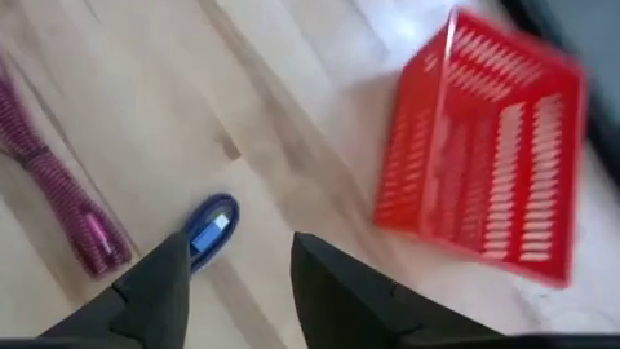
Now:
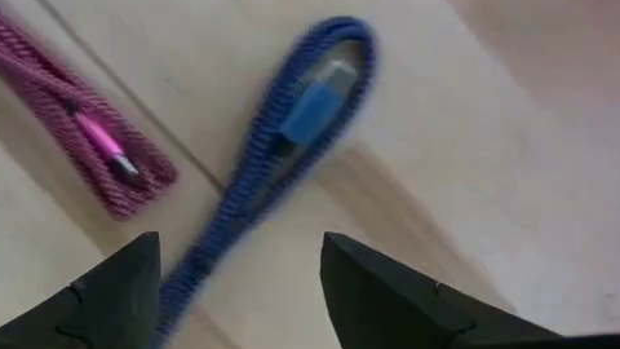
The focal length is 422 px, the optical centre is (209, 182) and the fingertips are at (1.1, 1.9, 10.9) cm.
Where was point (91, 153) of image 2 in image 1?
[88, 237]
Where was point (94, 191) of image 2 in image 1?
[81, 260]
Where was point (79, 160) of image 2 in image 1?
[76, 241]
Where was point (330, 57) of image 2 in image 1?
[219, 211]
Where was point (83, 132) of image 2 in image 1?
[86, 224]
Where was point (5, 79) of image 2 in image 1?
[42, 186]
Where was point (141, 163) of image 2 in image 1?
[114, 248]
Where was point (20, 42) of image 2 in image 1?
[59, 169]
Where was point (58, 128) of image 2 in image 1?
[69, 220]
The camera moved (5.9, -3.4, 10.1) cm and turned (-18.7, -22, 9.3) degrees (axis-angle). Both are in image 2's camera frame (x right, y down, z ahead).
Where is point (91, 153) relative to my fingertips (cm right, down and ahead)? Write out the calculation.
Same point in image 1: (88, 237)
Lens distortion: small
With the camera's turn undone = (88, 237) rotated by (18.7, 22, -9.3) degrees = (253, 103)
Parallax in x = 253 - 91 = 162 px
Pixels from centre = 253 - 209 = 44 px
Depth = (focal length * move right - pixels from centre * move ahead) / parallax = (422 * 5.9 - 44 * 10.1) / 162 = (2489.8 - 444.4) / 162 = 2045.4 / 162 = 12.6 cm
Right of the camera = (x - centre x) * depth / focal length = (91 - 209) * 12.6 / 422 = -3.5 cm
Down from the camera = (y - centre y) * depth / focal length = (153 - 182) * 12.6 / 422 = -0.9 cm
From the fingertips = (right, down, depth) - fingertips = (-3.5, -0.9, 12.6) - (1.1, 1.9, 10.9) = (-4.6, -2.8, 1.7) cm
Would closing now pinch that exact spot? no
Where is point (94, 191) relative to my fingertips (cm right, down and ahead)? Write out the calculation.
Same point in image 1: (81, 260)
Lens distortion: small
With the camera's turn undone = (81, 260) rotated by (18.7, 22, -9.3) degrees = (250, 125)
Parallax in x = 250 - 94 = 156 px
Pixels from centre = 250 - 209 = 41 px
Depth = (focal length * move right - pixels from centre * move ahead) / parallax = (422 * 5.9 - 41 * 10.1) / 156 = (2489.8 - 414.1) / 156 = 2075.7 / 156 = 13.3 cm
Right of the camera = (x - centre x) * depth / focal length = (94 - 209) * 13.3 / 422 = -3.6 cm
Down from the camera = (y - centre y) * depth / focal length = (191 - 182) * 13.3 / 422 = 0.3 cm
From the fingertips = (right, down, depth) - fingertips = (-3.6, 0.3, 13.3) - (1.1, 1.9, 10.9) = (-4.7, -1.6, 2.4) cm
Would closing now pinch that exact spot? no
